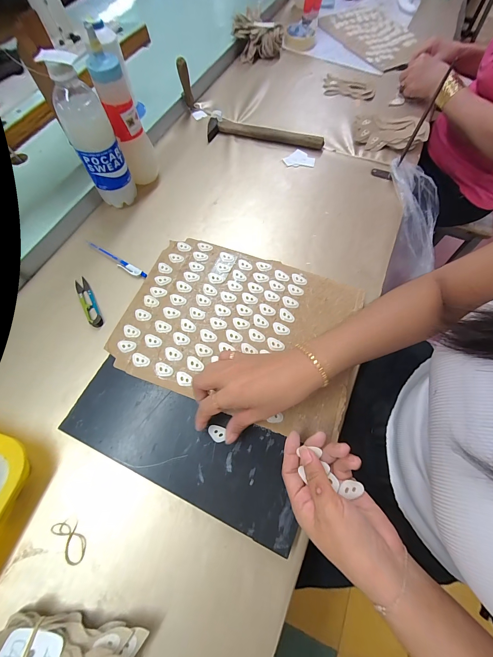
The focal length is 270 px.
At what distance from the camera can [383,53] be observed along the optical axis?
2.464 ft

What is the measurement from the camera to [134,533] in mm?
306

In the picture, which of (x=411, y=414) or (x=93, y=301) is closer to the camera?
(x=411, y=414)

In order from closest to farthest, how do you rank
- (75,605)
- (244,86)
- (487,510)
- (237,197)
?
1. (487,510)
2. (75,605)
3. (237,197)
4. (244,86)

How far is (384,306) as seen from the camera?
0.317 meters

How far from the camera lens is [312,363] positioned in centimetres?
27.5

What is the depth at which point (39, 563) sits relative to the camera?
0.953 feet

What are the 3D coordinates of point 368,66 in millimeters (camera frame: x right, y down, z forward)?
(330, -711, 724)

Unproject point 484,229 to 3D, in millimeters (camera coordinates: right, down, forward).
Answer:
(698, -289, 782)

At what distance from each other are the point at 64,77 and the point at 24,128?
0.887ft

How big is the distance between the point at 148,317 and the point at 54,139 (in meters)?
0.425

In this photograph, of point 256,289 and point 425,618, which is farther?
point 256,289

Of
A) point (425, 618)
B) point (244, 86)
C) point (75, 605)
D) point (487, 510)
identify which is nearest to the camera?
point (487, 510)

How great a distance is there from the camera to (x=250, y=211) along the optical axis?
19.44 inches

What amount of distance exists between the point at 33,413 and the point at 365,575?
0.409m

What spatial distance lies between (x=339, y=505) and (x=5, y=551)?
0.367m

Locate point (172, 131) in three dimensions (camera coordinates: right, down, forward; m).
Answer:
(-0.166, -0.440, 0.596)

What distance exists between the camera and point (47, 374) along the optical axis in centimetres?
37.3

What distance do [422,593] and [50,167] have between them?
779 millimetres

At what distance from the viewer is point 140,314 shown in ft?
1.252

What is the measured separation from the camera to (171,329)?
14.75 inches

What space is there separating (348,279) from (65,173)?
0.553 metres

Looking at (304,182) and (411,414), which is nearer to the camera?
(411,414)
